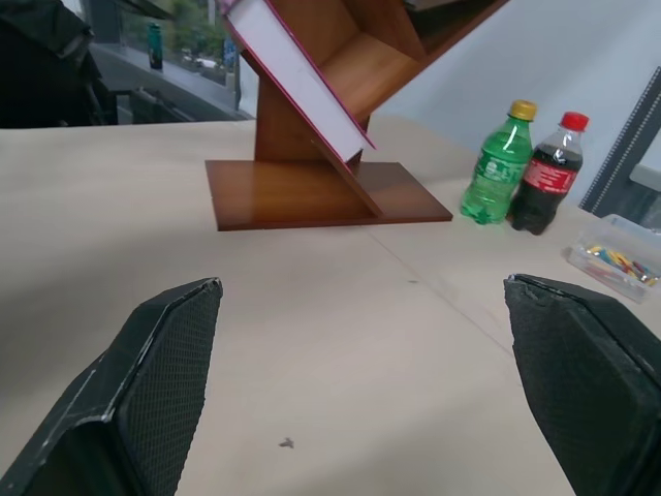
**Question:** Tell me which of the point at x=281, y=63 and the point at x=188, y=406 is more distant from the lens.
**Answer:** point at x=281, y=63

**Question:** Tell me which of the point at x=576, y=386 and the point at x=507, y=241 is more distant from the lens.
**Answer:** point at x=507, y=241

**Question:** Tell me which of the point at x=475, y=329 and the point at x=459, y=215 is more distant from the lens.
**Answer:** point at x=459, y=215

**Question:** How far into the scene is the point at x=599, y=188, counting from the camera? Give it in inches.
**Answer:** 29

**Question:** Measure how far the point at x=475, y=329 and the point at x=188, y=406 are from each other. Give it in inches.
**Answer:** 13

